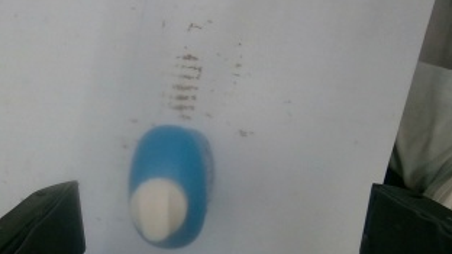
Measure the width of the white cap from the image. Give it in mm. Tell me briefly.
Maybe 34 mm.
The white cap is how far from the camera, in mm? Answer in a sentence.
It's 177 mm away.
